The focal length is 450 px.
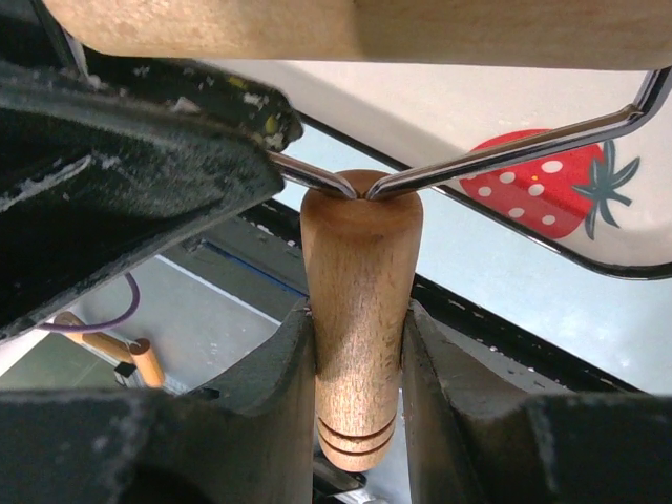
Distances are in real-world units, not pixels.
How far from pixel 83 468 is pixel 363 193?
3.24 inches

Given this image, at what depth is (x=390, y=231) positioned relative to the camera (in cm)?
9.7

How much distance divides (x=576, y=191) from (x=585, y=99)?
0.164ft

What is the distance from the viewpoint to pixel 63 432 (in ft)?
0.110

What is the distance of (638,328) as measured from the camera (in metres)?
0.270

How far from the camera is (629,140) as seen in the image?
0.659ft

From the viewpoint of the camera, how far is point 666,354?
27.2 cm

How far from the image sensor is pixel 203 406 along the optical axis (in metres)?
0.042

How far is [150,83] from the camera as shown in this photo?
4.21 inches

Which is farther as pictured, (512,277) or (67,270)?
(512,277)

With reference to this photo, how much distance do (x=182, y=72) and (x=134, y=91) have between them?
0.038ft

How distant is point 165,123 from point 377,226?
45mm

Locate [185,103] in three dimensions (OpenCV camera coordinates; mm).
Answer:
(-35, -35, 108)

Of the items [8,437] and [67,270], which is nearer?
[8,437]

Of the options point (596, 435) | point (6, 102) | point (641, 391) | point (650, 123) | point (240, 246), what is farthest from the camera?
point (240, 246)

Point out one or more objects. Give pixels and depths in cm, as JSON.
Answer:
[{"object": "handle", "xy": [360, 264], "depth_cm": 10.0}]

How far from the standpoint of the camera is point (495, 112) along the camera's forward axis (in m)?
0.224

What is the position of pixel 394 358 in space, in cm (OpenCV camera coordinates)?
(1.7, 3.0, 12.6)
